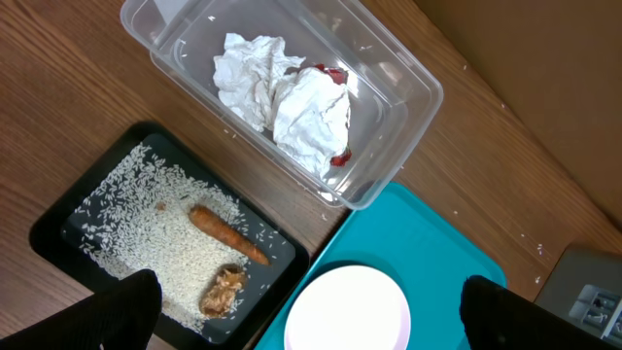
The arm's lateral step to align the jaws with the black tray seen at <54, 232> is 29.9 centimeters to the left.
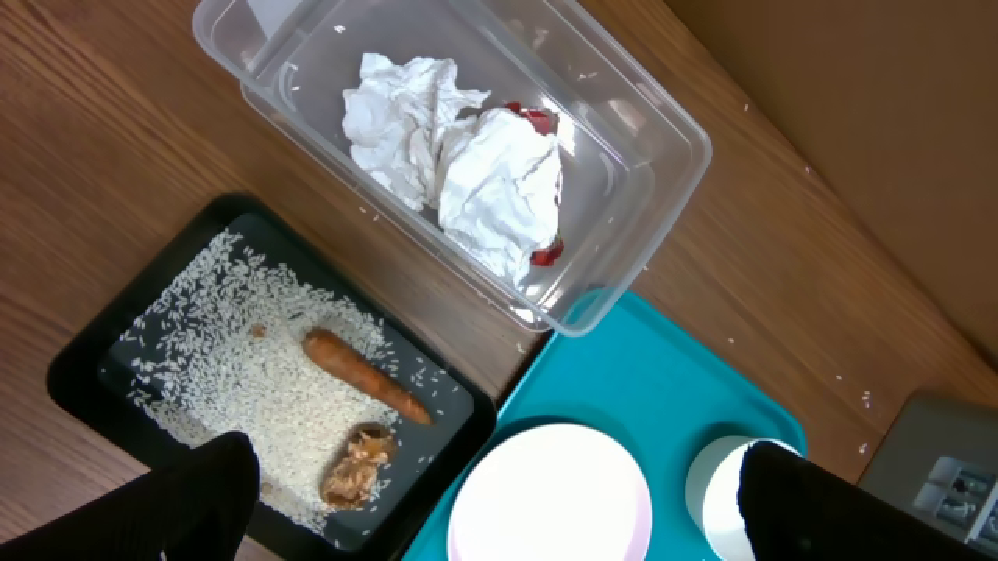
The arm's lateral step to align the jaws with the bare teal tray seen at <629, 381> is 11.9 centimeters to the right.
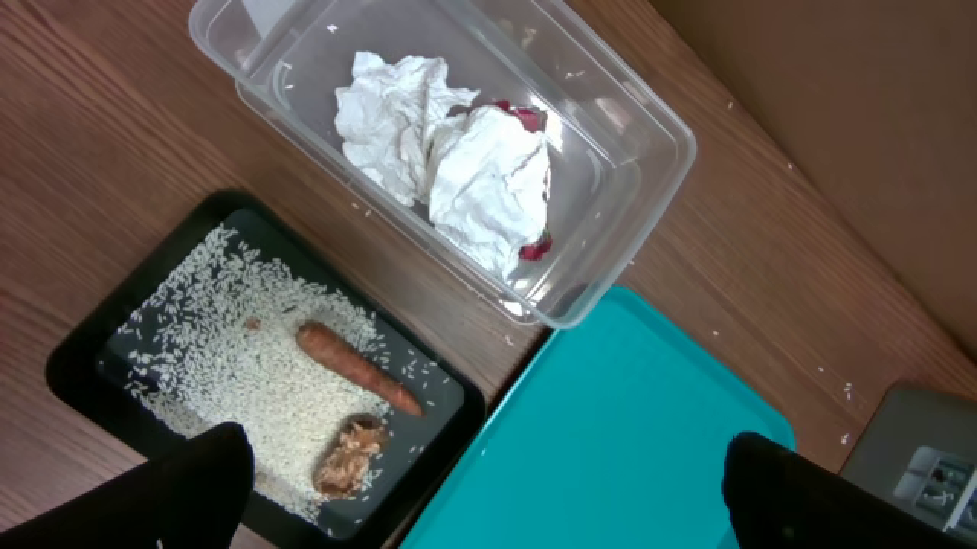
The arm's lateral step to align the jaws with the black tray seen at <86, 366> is 29.9 centimeters to the left.
